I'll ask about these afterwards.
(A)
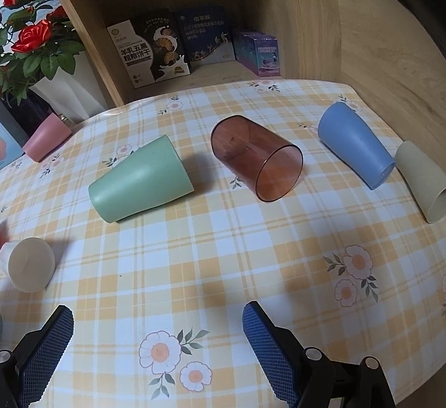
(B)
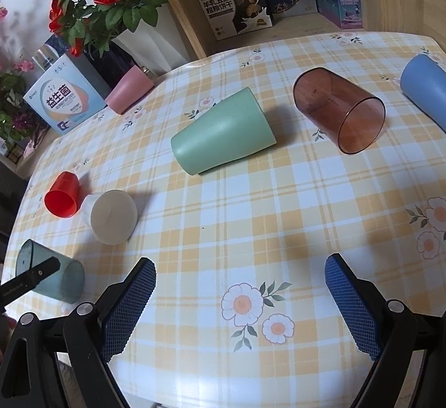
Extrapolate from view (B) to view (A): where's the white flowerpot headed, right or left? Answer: left
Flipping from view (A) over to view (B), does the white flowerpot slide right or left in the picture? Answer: right
